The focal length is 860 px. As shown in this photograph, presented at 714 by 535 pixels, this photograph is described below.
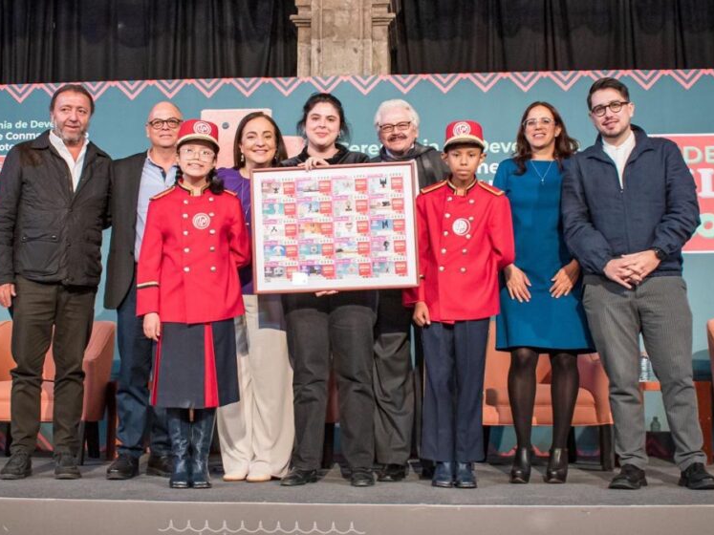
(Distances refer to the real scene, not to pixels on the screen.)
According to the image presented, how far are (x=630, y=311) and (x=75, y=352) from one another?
2.50 metres

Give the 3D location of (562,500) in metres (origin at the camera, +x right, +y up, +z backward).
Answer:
(0.79, -0.89, -3.29)

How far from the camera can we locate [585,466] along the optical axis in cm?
450

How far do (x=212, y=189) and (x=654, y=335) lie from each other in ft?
6.47

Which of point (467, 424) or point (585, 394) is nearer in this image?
point (467, 424)

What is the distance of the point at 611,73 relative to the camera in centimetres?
545

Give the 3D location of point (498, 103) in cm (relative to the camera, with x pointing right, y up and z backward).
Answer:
(91, 106, -552)

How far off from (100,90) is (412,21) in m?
2.95

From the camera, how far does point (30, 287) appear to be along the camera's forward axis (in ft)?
12.7

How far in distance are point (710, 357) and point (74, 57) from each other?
5832 millimetres

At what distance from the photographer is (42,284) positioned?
3.88 metres

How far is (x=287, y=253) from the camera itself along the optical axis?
367 centimetres

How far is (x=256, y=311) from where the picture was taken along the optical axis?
394cm

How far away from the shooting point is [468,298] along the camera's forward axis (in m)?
3.60

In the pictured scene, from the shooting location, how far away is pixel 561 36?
288 inches

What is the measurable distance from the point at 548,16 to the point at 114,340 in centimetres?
459

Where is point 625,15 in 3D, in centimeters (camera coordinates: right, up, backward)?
(226, 212, -721)

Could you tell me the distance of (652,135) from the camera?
5.39 meters

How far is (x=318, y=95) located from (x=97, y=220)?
3.96ft

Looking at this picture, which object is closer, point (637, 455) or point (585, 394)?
point (637, 455)

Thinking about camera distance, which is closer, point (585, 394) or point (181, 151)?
point (181, 151)
